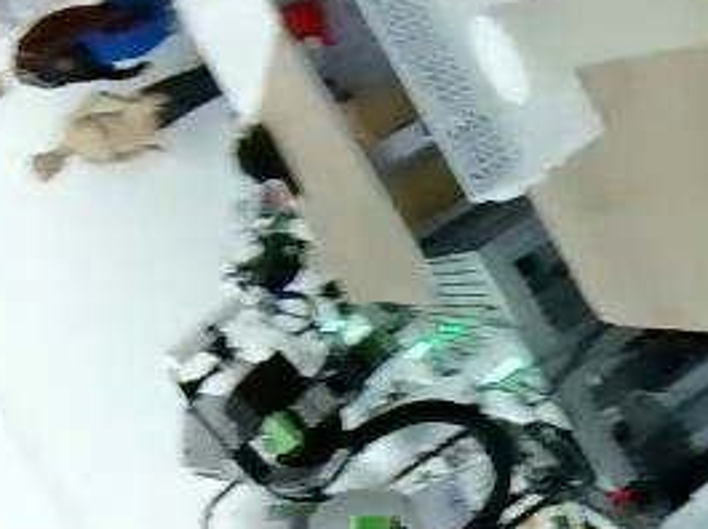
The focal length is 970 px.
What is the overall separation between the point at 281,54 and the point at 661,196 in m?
1.18

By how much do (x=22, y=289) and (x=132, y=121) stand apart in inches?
34.42

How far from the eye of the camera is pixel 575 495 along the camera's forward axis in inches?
78.57

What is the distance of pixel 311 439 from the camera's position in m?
0.68

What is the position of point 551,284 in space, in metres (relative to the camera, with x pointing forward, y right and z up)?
(1.999, 0.411, -0.041)

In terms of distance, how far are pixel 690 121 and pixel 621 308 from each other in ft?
1.10

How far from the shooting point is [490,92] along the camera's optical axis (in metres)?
0.96

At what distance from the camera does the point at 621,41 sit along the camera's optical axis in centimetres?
46.7

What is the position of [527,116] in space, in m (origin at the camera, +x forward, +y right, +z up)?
(0.778, 0.139, 0.122)

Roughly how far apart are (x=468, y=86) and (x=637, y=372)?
56.72 inches

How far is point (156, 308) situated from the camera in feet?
13.83

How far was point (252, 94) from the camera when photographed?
2349 millimetres

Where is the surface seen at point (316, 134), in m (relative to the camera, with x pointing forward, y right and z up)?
(1.931, -0.078, 0.257)

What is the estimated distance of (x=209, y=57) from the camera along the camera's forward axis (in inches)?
103.45

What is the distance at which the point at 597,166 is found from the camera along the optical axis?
847mm

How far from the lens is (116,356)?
4139mm
